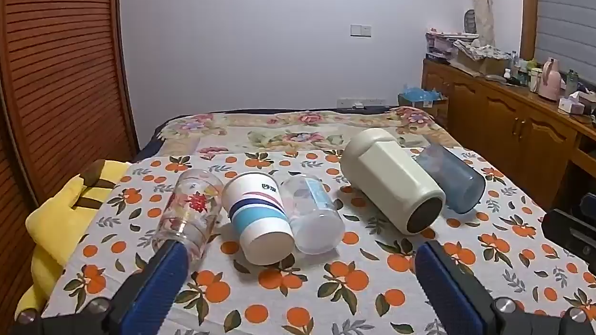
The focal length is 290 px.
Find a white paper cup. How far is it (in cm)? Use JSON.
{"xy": [250, 198], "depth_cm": 29.4}
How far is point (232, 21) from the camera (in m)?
1.942
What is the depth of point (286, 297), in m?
0.254
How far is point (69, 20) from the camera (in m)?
0.646
